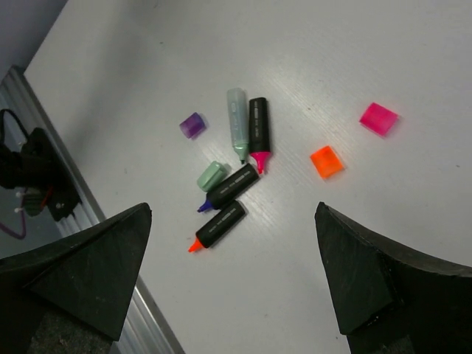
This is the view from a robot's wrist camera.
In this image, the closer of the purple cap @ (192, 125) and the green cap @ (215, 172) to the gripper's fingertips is the green cap.
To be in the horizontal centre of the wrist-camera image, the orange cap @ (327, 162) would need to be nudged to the left.
